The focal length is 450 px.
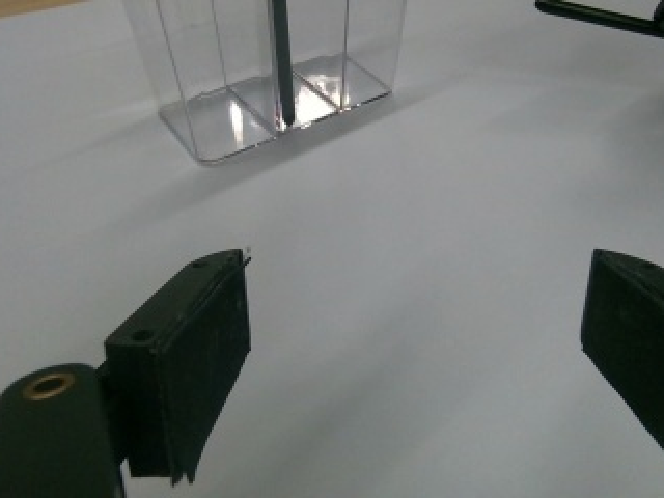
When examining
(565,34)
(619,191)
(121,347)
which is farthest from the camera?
(565,34)

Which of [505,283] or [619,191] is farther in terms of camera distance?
[619,191]

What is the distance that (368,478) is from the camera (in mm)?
140

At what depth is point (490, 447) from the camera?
0.478 feet

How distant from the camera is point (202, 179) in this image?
0.731ft

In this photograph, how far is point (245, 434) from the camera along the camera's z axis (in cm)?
14.8

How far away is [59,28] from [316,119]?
194 millimetres

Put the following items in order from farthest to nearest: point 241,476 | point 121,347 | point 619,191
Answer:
point 619,191 → point 241,476 → point 121,347

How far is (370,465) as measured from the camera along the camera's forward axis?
0.142 meters

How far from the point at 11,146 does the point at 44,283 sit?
9.3 cm

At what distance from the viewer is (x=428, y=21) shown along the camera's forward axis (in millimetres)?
339

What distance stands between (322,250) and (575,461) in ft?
0.403

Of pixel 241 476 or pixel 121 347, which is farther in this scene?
pixel 241 476

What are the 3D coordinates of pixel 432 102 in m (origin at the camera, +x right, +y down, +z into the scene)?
(0.062, -0.089, 0.270)

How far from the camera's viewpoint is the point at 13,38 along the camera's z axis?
0.297 m

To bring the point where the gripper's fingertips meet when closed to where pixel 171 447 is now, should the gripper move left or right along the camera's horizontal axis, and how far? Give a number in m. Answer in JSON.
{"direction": "left", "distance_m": 0.043}

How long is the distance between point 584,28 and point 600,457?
342 mm

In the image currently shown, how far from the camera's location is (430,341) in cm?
17.0

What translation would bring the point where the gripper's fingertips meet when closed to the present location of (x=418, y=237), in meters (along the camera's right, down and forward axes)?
(0.021, -0.013, 0.091)

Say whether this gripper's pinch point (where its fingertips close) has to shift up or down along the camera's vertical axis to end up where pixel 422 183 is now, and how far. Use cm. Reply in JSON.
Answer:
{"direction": "up", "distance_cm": 4.1}

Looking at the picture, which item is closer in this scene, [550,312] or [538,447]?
[538,447]

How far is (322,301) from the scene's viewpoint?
0.592ft

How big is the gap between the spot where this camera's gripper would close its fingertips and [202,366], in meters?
0.055

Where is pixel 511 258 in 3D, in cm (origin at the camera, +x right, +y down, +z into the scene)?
(8.1, 0.4, 19.7)

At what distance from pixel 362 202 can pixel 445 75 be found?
13.2cm

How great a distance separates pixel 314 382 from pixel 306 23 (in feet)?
0.508

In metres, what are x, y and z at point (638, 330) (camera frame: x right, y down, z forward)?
(0.055, 0.015, 0.076)
